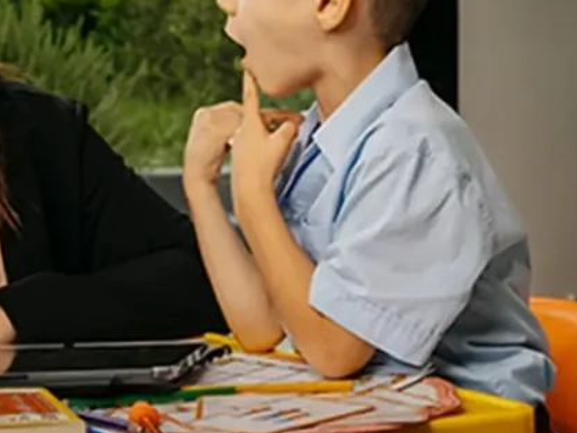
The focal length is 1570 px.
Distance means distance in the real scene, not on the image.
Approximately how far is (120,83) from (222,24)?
9.4 inches

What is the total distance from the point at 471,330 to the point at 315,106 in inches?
10.2

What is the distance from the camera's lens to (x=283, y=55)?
1328 millimetres

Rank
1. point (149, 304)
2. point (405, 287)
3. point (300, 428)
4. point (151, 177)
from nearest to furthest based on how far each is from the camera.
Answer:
point (300, 428) < point (405, 287) < point (149, 304) < point (151, 177)

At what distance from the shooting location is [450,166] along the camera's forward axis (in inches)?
47.4

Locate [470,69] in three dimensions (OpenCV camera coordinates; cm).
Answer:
(35, -29, 308)

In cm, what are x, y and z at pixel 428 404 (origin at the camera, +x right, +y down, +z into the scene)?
(9, 12, 102)

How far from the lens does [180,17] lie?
277 centimetres

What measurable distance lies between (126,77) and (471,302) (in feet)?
5.09

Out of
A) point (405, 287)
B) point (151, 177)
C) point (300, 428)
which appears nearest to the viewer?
point (300, 428)

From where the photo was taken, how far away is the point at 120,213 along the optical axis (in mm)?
1527

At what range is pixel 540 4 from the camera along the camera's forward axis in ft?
10.3

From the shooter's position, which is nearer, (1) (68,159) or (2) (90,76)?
(1) (68,159)

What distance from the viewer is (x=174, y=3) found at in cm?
276

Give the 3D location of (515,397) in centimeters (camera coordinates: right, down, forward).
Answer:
(17, 14, 123)

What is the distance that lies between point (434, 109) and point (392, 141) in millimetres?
69

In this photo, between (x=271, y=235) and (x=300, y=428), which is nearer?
(x=300, y=428)

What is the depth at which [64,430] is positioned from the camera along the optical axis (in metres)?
0.86

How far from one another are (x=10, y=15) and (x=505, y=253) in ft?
4.86

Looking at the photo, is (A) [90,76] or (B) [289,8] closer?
(B) [289,8]

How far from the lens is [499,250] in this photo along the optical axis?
1251 millimetres

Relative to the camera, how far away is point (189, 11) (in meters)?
2.77

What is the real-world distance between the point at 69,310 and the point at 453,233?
1.13ft
